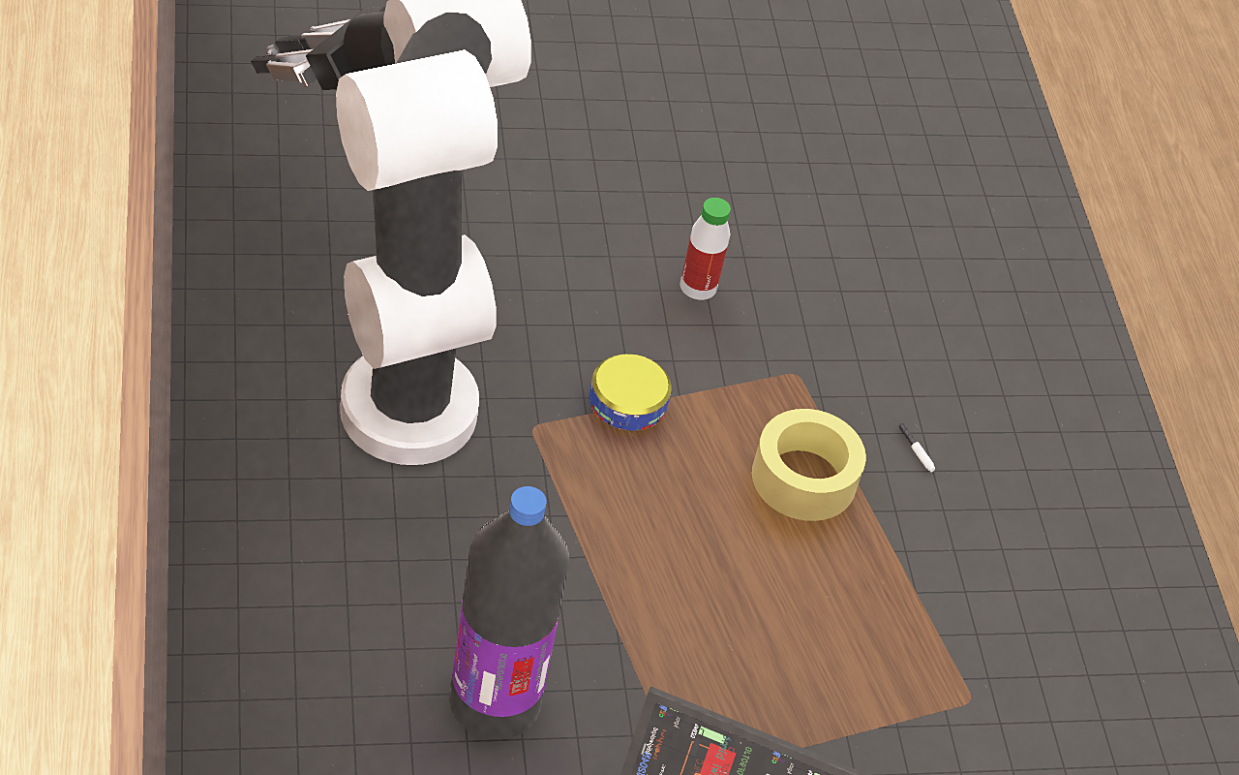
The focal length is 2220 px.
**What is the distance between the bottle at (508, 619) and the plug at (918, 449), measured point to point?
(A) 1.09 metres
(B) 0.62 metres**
(B)

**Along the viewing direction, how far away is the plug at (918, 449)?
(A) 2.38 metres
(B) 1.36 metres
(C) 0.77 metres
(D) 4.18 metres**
(A)

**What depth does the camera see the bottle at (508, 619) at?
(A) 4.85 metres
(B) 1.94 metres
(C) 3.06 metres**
(B)

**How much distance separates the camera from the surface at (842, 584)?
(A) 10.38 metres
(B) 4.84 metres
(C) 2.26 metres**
(C)

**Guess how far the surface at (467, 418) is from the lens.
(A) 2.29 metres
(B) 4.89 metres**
(A)

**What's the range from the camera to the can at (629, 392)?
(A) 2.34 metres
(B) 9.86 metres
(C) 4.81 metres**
(A)

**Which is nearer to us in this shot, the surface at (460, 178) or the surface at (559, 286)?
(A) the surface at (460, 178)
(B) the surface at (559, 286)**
(A)

